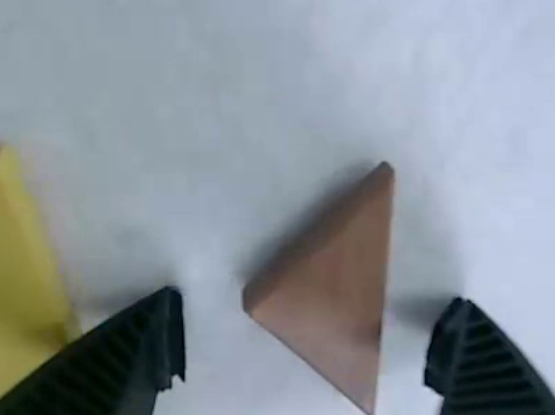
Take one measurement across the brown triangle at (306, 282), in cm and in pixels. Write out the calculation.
Actual size ≈ 2.3 cm
Opposite edges: (254, 278), (385, 289)
Size in the image = √((385 − 254)² + (289 − 278)²) = 131 px
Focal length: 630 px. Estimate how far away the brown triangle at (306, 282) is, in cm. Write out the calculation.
Depth = focal length × actual size ÷ size in the image = 630 × 2.3 ÷ 131 = 11.1 cm
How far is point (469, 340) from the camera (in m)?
0.10
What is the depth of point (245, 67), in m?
0.10
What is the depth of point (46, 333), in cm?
11.3
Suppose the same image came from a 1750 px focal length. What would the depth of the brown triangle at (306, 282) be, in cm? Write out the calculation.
Depth = focal length × actual size ÷ size in the image = 1750 × 2.3 ÷ 131 = 30.7 cm
